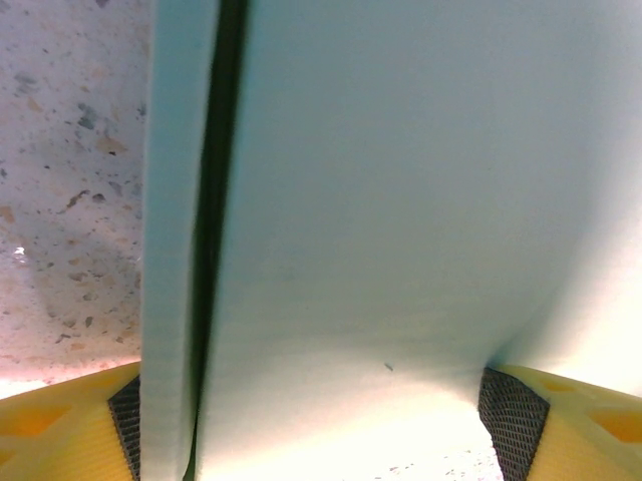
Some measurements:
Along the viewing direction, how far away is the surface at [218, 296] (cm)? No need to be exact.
Around 7 cm.
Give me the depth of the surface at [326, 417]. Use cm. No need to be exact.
Around 9 cm.
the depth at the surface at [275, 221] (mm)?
Around 65 mm.
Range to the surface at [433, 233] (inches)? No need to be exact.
Around 3 in.
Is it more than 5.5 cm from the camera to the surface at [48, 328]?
Yes.
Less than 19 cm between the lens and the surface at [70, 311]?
Yes.
